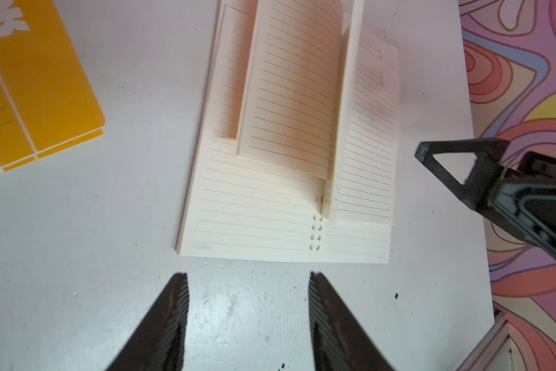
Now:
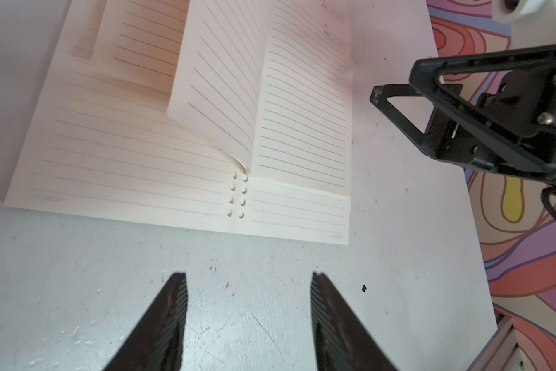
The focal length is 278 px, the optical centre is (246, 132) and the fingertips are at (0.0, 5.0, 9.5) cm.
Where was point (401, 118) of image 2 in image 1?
[445, 174]
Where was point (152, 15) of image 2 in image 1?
[275, 107]
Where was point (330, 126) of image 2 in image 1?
[380, 167]
